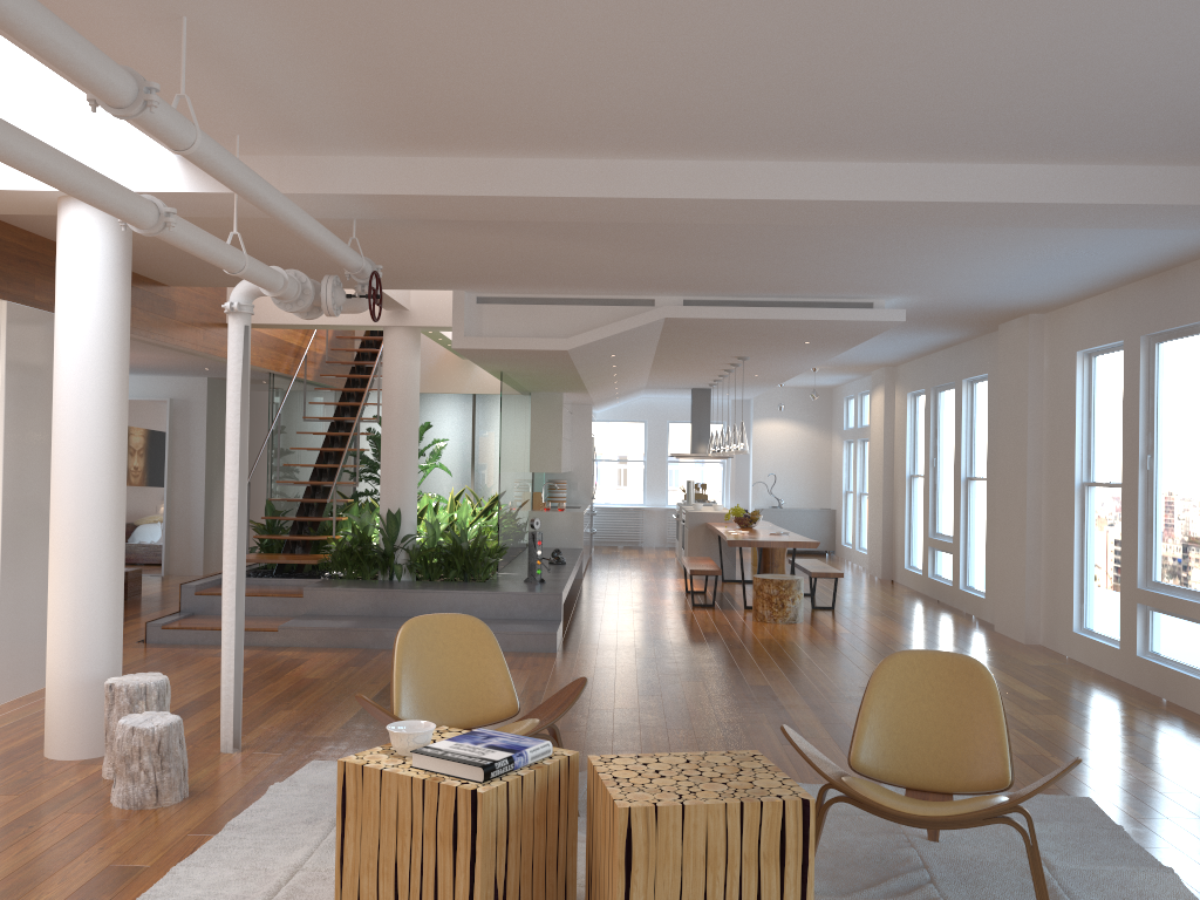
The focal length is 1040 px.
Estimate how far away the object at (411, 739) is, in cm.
320.7
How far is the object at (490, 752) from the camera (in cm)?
311.8
